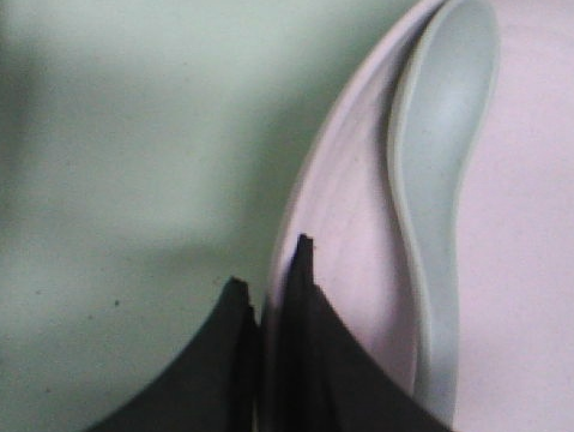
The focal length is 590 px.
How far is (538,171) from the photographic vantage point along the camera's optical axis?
0.644 ft

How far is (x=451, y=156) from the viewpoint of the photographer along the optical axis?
16.6cm

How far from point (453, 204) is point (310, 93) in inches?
2.08

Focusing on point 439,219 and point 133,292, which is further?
point 439,219

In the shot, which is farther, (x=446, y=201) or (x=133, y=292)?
(x=446, y=201)

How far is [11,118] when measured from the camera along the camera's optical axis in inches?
5.11

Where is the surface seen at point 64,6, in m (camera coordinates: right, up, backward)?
(-0.053, 0.050, -0.139)

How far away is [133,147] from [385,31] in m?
0.093

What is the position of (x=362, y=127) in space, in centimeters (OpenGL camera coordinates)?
(2.0, 2.3, -15.4)

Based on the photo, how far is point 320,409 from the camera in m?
0.081

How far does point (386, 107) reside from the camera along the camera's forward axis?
6.23 inches

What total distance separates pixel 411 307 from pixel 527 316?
5.2cm

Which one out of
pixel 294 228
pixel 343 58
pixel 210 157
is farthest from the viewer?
pixel 343 58

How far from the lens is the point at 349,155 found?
0.153 meters

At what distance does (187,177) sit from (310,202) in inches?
1.38

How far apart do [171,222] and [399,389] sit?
81mm

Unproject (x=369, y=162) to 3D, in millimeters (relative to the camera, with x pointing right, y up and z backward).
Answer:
(22, 14, -159)

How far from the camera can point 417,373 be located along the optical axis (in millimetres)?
164

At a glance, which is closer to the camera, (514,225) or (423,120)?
(423,120)

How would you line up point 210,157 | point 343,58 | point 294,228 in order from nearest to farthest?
point 294,228 < point 210,157 < point 343,58

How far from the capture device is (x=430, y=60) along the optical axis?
6.00 inches

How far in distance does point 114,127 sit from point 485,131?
114 mm

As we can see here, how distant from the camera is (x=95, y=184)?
13.9 centimetres
